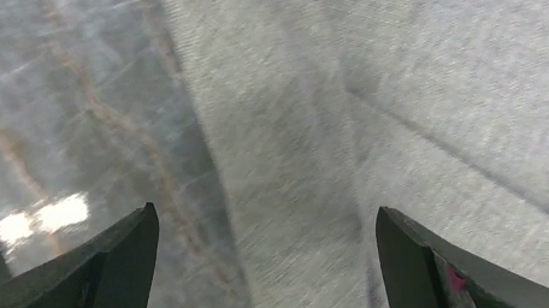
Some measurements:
[INFO] fingertip-to-cloth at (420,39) distance (inches): 3.6
